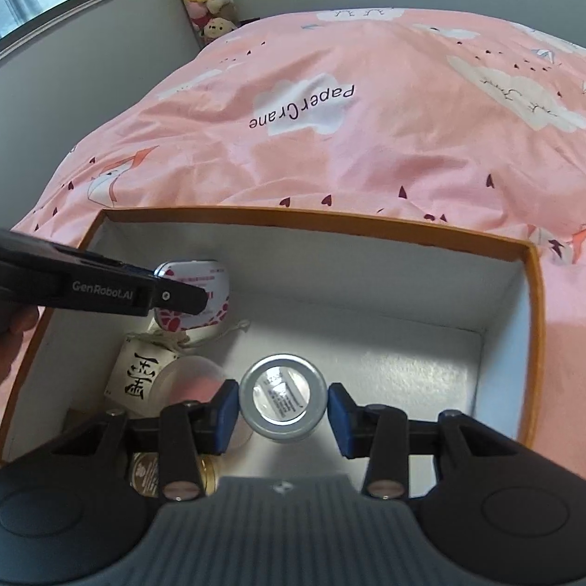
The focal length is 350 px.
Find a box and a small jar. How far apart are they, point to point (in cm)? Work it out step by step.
Box: pixel (531, 320), depth ≈ 13.4 cm
Small jar: pixel (283, 398), depth ≈ 14.2 cm
Offset across the image ≈ 12.2 cm
Depth offset = 14.2 - 13.4 = 0.8 cm
Total distance = √(offset across the image² + depth offset²) = √(12.2² + 0.8²) = 12.2 cm
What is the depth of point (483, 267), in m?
0.169
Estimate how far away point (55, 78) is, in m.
0.977
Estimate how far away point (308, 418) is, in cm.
13.7
